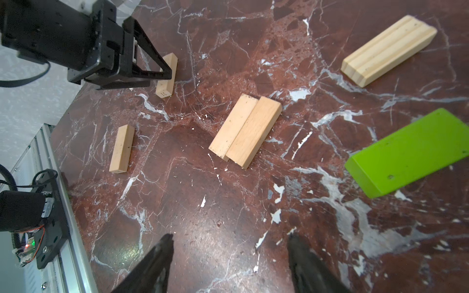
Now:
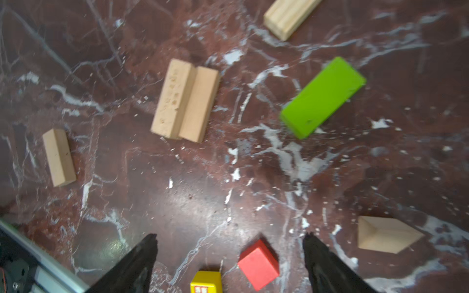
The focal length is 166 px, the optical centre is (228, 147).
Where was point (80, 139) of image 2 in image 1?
[142, 138]
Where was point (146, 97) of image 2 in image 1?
[206, 116]
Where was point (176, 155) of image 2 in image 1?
[217, 175]
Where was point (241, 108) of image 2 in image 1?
[298, 144]
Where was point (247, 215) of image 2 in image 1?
[280, 273]
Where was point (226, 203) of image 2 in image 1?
[256, 246]
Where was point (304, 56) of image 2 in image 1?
[386, 105]
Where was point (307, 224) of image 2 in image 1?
out of view
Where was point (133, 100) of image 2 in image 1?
[195, 115]
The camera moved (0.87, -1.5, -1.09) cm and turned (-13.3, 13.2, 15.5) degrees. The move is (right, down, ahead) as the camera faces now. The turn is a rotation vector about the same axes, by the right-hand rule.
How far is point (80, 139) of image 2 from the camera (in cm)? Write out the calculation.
Match in image 1: (142, 138)
Lens distortion: small
Without the rotation = (142, 138) rotated by (13.3, -13.2, -15.5) degrees = (78, 128)
Disparity in y = 128 − 139 = -11 px
Pixels from centre = 128 − 147 = -19 px
Depth = (focal length × move down − pixels from centre × move ahead) ÷ disparity = (166 × (-1.5) − (-19) × (-1.09)) ÷ (-11) = (-249 − 20.71) ÷ (-11) = -269.71 ÷ (-11) = 24.5 cm
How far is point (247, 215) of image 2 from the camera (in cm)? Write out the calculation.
Match in image 1: (280, 273)
Lens distortion: small, but non-square pixels can throw off triangulation
Depth ≈ 18.1 cm
